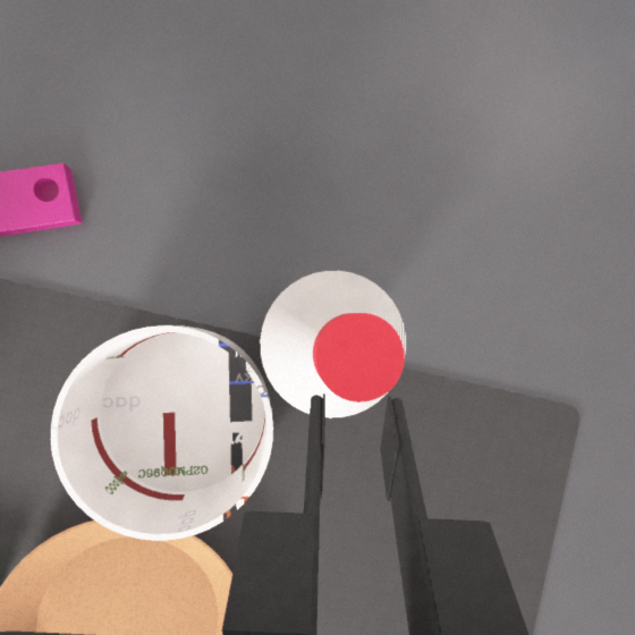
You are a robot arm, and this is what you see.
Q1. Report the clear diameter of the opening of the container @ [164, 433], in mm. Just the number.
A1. 129

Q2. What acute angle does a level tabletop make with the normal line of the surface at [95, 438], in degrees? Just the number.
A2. 4

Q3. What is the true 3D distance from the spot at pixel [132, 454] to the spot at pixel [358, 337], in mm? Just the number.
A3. 255

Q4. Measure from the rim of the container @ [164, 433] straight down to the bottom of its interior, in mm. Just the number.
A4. 57

